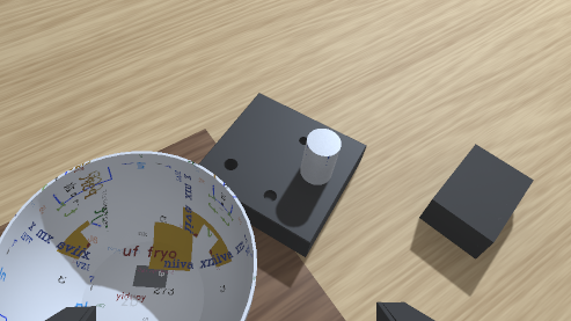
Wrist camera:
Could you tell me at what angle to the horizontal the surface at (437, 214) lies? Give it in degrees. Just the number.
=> 90
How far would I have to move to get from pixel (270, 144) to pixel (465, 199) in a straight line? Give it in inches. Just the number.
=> 4
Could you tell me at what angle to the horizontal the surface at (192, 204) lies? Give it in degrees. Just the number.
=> 64
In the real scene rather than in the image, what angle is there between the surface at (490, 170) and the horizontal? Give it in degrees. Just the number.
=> 0
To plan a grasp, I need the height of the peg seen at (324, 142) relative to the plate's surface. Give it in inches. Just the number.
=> 1
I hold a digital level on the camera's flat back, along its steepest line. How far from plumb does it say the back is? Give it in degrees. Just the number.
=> 56
